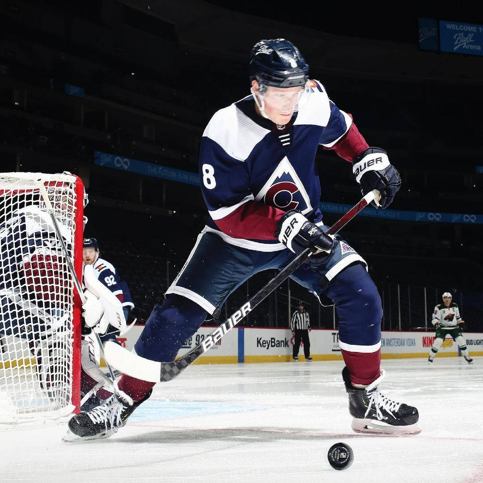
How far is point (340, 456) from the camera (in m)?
1.621
